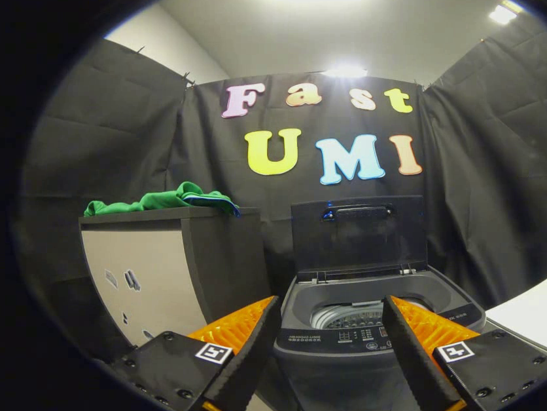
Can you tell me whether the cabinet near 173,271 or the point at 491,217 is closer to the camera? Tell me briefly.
The cabinet near 173,271, by the look of it.
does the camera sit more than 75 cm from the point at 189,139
Yep
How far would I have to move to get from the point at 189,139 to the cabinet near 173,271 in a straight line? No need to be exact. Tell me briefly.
roughly 111 cm
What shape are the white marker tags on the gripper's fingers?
Roughly square
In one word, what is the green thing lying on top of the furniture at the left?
Cloth
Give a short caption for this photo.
Gripper facing an open top-loading washing machine
